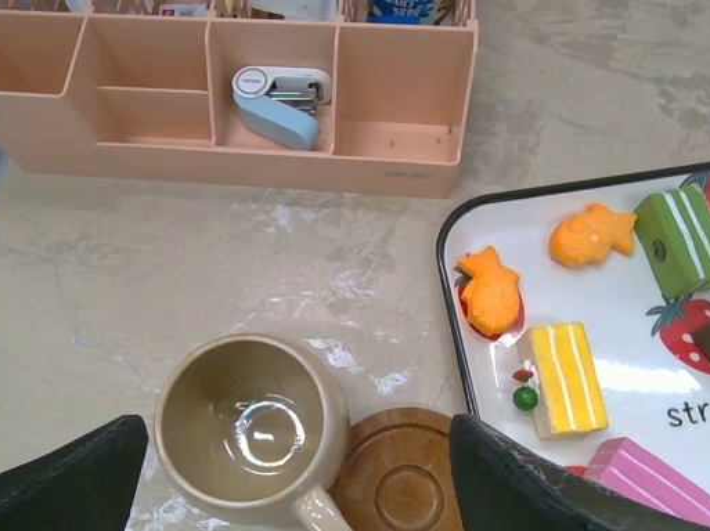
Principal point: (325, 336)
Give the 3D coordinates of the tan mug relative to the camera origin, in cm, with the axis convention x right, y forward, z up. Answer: (-4.5, 33.6, -4.9)
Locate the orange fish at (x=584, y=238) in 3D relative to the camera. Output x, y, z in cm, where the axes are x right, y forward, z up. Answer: (16.8, 34.7, 6.4)
